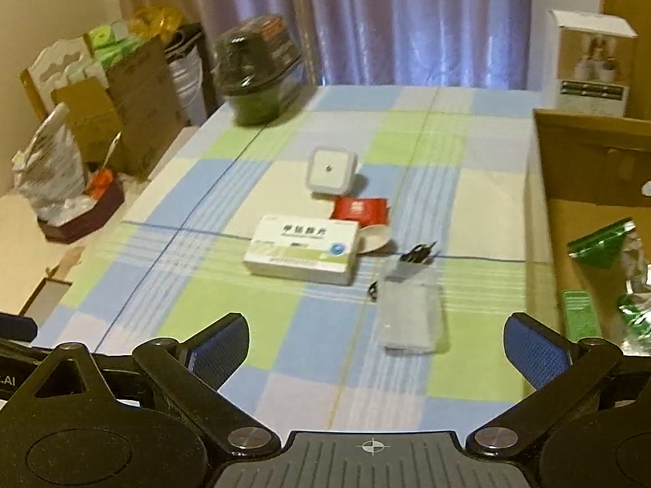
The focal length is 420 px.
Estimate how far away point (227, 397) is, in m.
0.352
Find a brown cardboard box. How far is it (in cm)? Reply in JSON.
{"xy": [140, 104], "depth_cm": 123.9}
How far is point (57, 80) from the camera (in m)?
1.076
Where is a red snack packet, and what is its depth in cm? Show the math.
Pixel: (368, 210)
Edge pixels: (333, 211), (387, 213)
Size in pixels = √((387 - 333)² + (213 - 211)²) = 54 px
Real size ≈ 6.7 cm
Depth = focal length · real size / size in pixels = 420 · 6.7 / 54 = 52.1 cm
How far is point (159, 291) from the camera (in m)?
0.462
